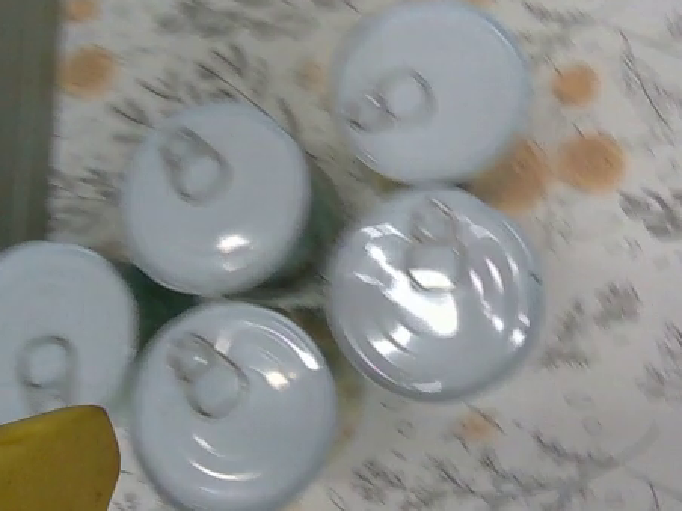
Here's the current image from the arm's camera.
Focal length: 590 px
From which side should air be blown at the white pull-tab lid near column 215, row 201 to move it toward the photo's middle, right or left? left
Would a gripper entering from the right border of the photo reach the white pull-tab lid sooner than one entering from the left border? no
